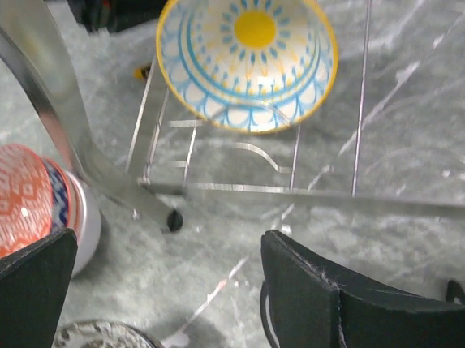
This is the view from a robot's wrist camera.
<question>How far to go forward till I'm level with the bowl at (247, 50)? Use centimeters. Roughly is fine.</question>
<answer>About 17cm</answer>
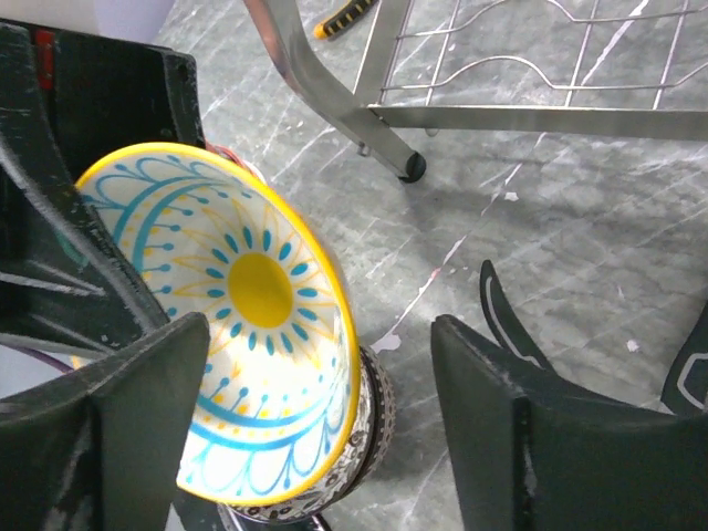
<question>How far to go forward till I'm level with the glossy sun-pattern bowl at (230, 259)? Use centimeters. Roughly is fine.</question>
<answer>About 4cm</answer>
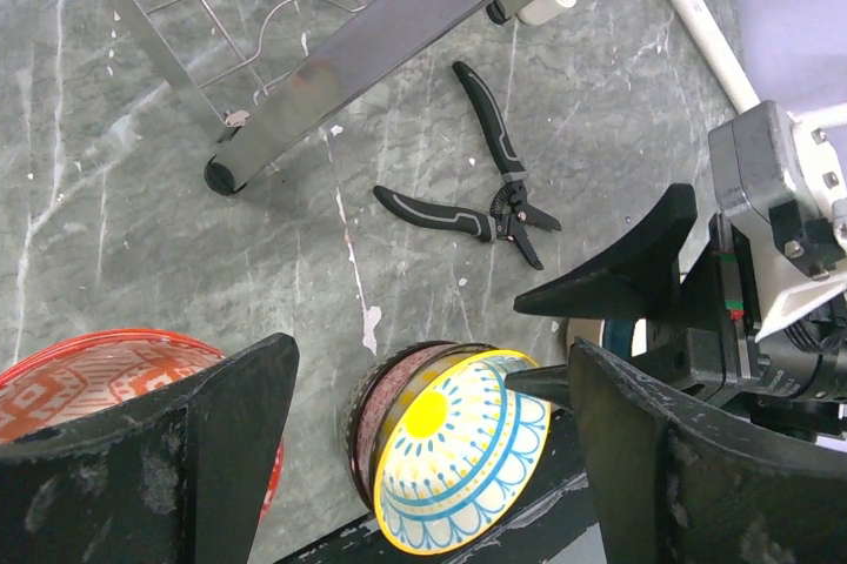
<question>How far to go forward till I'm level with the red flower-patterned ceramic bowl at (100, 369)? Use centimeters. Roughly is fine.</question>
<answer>About 2cm</answer>
